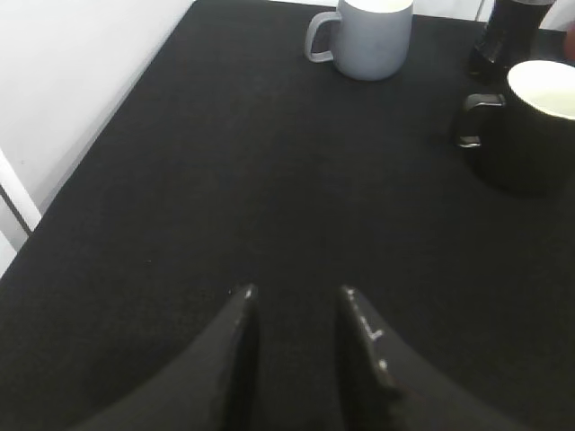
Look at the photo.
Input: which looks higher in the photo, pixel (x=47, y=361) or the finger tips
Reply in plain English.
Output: The finger tips are higher in the photo.
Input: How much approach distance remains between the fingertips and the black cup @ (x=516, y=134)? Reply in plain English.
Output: 0.273 meters or so.
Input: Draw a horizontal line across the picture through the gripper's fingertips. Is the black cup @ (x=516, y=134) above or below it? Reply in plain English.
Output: In the picture, the black cup @ (x=516, y=134) is above the gripper's fingertips.
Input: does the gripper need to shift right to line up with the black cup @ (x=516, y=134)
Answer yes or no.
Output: yes
